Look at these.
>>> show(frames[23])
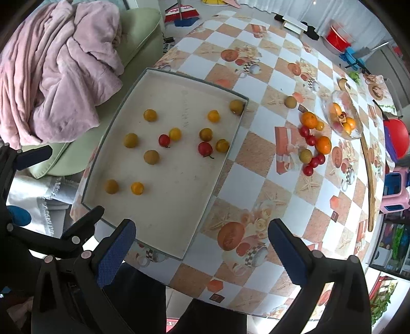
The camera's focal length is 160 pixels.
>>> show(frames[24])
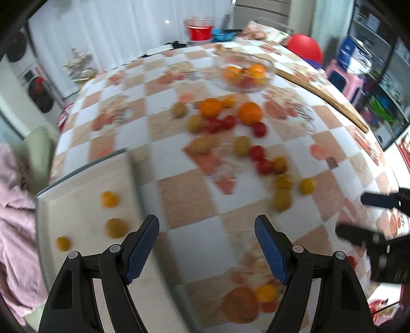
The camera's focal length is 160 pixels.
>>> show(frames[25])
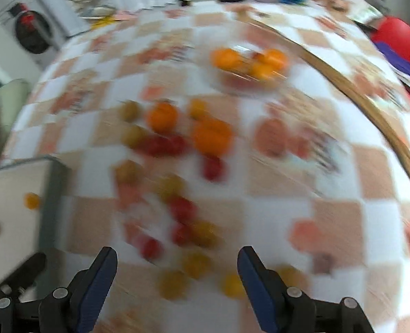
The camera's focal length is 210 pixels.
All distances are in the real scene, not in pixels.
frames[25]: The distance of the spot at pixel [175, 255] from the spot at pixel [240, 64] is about 22.7 cm.
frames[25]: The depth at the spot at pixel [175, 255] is 17.6 cm.
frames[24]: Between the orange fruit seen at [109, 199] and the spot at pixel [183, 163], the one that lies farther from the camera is the spot at pixel [183, 163].
